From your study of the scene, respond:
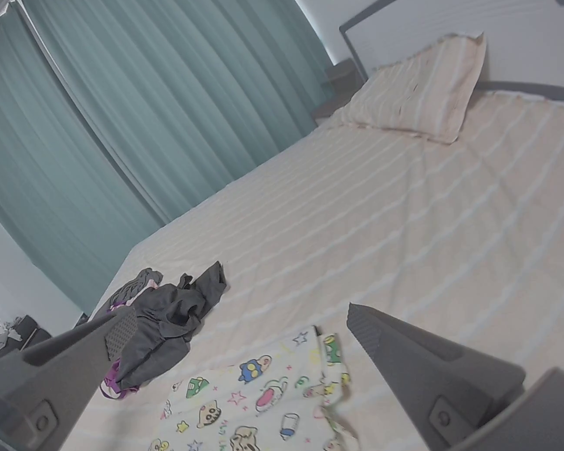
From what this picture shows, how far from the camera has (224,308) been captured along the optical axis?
1.696 ft

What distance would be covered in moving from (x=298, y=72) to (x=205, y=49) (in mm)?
690

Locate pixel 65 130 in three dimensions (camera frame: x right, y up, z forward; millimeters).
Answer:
(-1596, 683, 1095)

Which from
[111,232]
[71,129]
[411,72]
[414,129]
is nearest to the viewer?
[414,129]

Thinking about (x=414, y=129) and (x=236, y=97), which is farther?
(x=236, y=97)

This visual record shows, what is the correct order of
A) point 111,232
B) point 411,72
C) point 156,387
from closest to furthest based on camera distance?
1. point 156,387
2. point 411,72
3. point 111,232

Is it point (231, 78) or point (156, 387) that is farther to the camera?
point (231, 78)

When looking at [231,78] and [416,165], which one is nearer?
[416,165]

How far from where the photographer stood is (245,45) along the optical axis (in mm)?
1238

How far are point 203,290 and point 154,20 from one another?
169.8 centimetres

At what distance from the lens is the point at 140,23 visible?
94.8 cm

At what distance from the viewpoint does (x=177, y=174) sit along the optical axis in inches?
59.12

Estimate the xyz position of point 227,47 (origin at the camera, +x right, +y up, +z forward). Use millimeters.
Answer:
(-320, 1190, 1206)

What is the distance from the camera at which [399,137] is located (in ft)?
2.284

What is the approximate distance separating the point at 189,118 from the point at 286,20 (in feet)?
3.311

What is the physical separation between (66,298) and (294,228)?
2579 millimetres

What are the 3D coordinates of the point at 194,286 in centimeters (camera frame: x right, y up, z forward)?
(-24.6, -18.3, 61.5)

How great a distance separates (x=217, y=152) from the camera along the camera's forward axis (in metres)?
1.507

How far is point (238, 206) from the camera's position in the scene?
1.002m

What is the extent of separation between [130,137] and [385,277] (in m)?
1.689

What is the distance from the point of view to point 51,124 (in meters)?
1.031

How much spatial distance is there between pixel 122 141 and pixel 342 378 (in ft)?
5.787

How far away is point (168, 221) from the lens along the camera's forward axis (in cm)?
160.7
